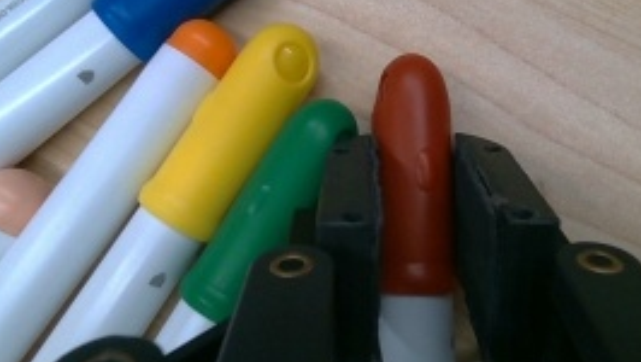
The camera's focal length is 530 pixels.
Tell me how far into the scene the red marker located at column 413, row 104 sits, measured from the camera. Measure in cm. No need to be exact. 9 centimetres
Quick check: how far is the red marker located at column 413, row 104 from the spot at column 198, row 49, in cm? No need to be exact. 5 centimetres
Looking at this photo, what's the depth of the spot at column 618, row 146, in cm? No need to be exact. 11 centimetres
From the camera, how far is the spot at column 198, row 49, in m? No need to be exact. 0.11 metres
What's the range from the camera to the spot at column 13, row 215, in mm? 108 millimetres
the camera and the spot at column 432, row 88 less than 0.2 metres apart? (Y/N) Y
